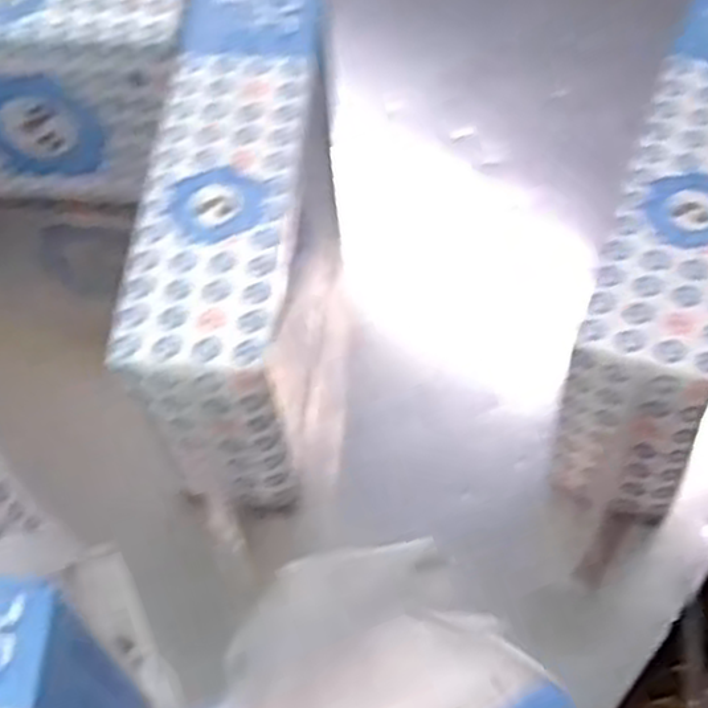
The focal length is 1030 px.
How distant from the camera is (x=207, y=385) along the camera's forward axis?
58.8 centimetres

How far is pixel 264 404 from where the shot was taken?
61.6cm

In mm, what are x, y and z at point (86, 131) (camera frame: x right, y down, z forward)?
(-194, -156, 809)

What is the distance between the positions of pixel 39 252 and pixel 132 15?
244 mm

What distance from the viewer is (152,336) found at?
0.592m

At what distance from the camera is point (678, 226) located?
0.623m

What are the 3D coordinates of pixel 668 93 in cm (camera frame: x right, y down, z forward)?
(20.4, -16.3, 68.7)

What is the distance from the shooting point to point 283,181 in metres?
0.655

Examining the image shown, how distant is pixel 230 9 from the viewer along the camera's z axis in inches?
29.01

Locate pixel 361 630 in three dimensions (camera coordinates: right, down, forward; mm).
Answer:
(3, 98, 351)

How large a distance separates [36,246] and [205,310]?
0.364 metres

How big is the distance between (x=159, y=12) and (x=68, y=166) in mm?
149

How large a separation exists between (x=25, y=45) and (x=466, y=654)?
55.2 cm

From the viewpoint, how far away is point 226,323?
1.957 feet

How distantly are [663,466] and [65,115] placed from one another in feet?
1.620

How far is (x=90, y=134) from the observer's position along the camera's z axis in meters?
0.811

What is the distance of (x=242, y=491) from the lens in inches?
26.96
